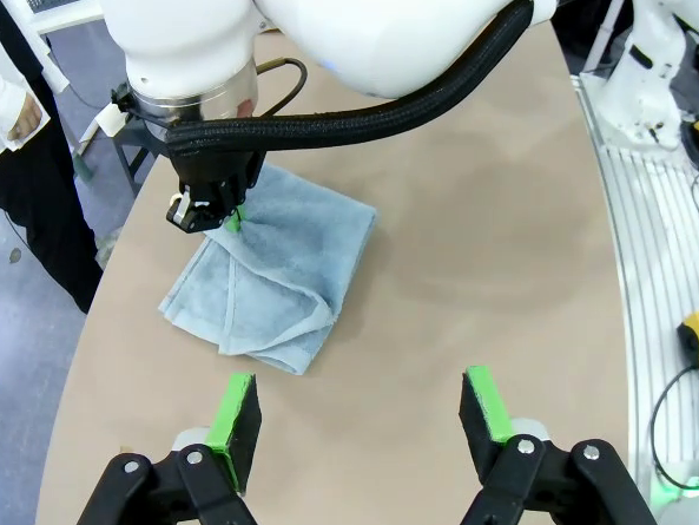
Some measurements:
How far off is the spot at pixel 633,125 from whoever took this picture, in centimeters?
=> 69.9 centimeters.
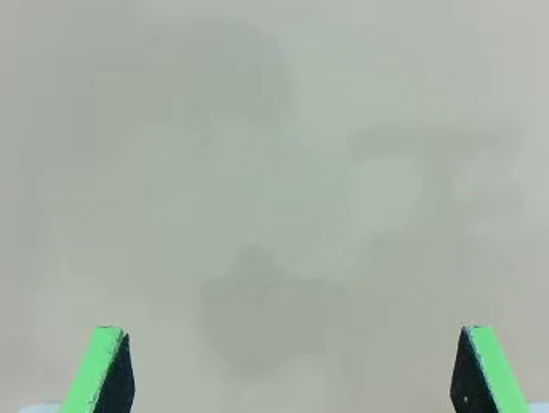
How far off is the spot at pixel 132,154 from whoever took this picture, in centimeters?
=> 25.9 centimeters.
